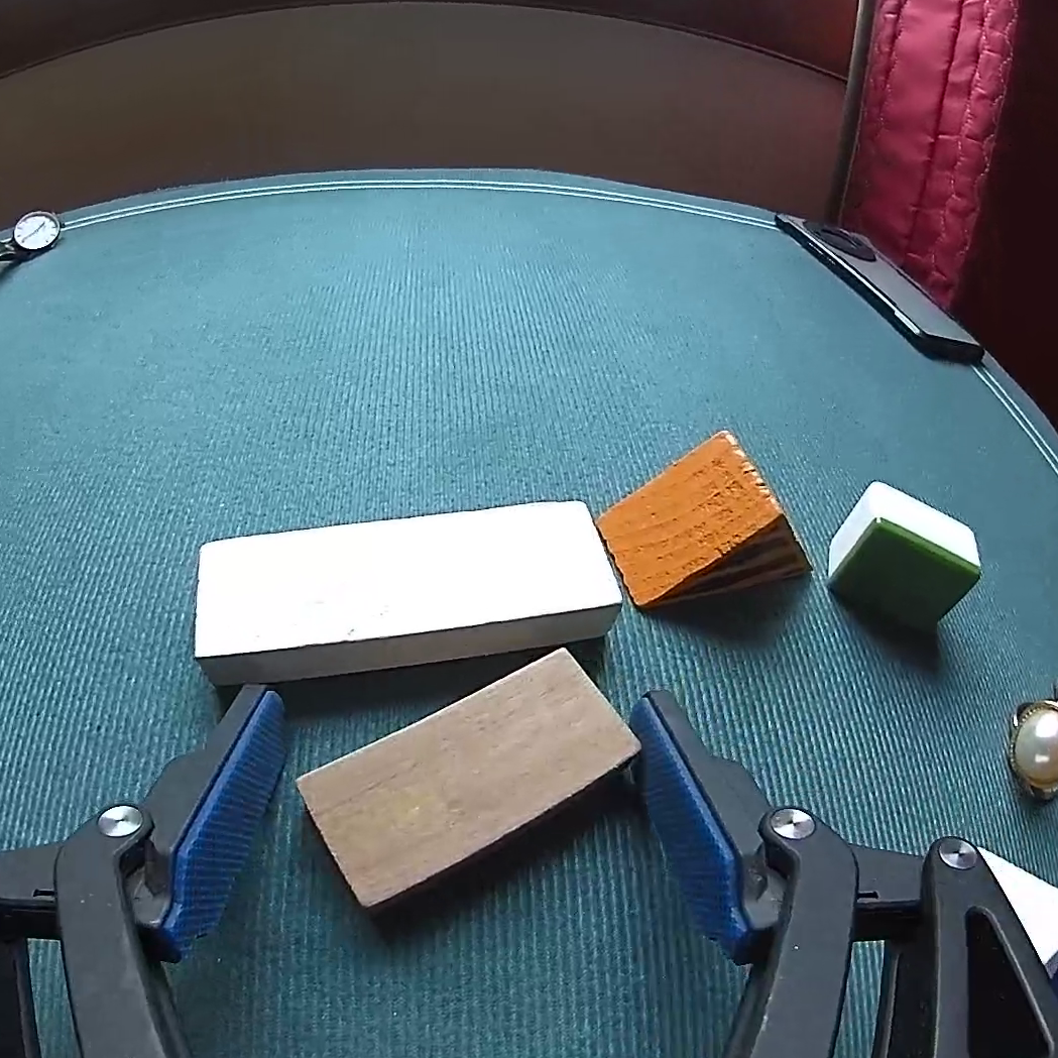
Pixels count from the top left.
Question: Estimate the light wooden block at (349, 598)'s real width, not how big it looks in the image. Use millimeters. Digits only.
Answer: 32

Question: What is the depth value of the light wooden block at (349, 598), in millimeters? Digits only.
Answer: 126

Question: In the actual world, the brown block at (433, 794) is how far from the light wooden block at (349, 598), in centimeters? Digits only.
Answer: 4.4

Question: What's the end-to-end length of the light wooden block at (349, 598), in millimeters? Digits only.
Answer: 90

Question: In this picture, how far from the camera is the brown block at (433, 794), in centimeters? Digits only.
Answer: 10.3

